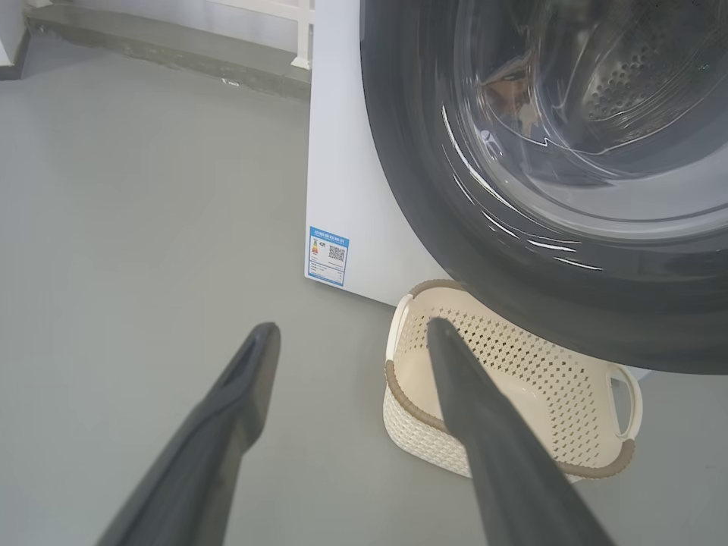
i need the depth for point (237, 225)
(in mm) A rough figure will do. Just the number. 695
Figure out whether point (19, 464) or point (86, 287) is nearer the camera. point (19, 464)
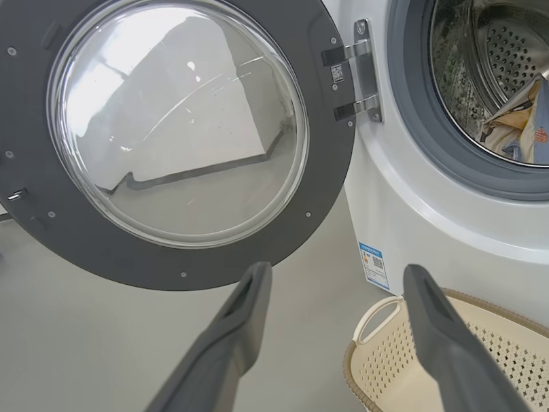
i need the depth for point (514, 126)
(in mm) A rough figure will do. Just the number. 445
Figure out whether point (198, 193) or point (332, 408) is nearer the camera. point (198, 193)
